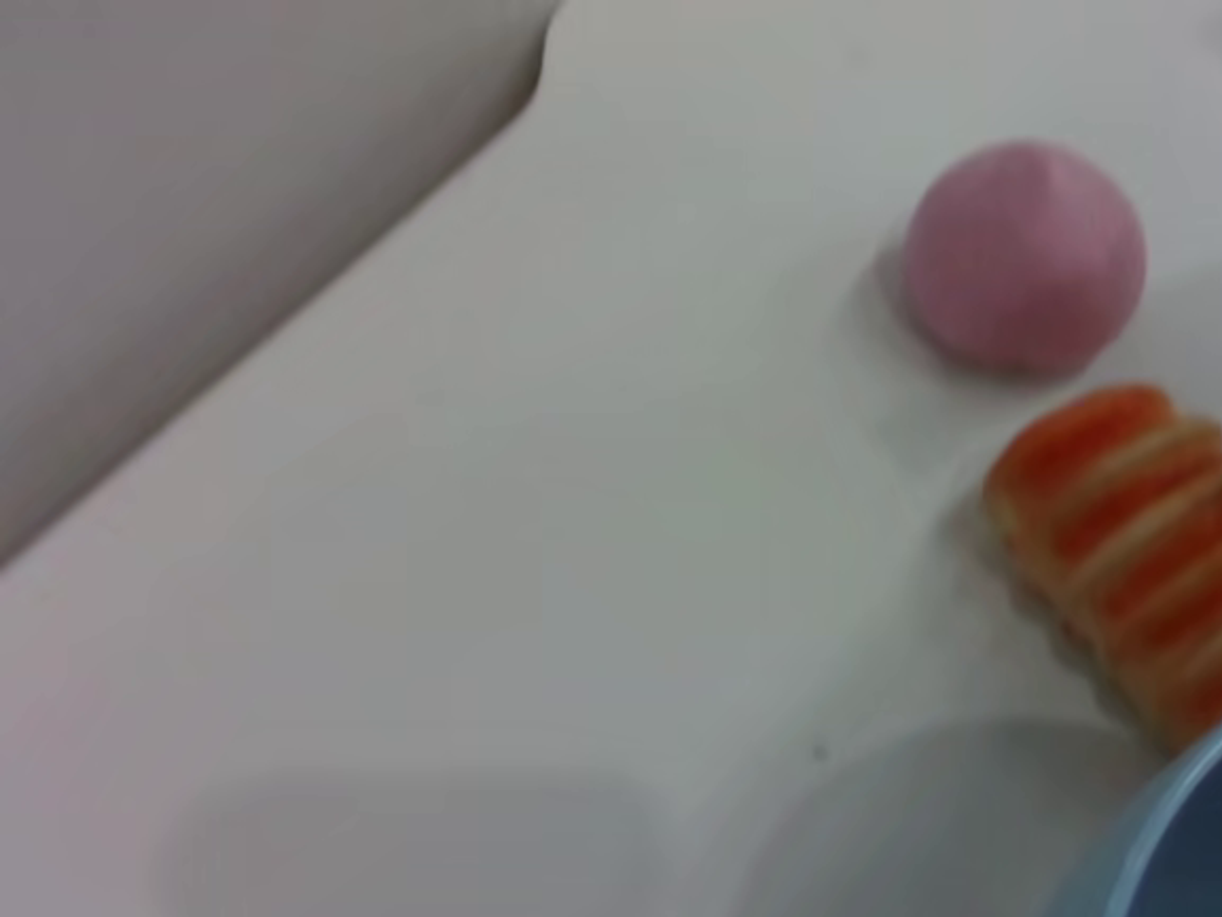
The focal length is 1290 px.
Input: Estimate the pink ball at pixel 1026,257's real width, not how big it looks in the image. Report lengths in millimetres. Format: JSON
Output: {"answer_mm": 64}
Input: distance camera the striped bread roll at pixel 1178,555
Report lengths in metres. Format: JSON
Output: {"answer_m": 0.294}
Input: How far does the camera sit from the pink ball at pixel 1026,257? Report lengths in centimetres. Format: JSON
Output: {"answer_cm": 33.7}
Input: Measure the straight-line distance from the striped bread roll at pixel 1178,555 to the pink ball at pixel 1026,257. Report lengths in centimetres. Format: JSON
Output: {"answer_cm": 9.0}
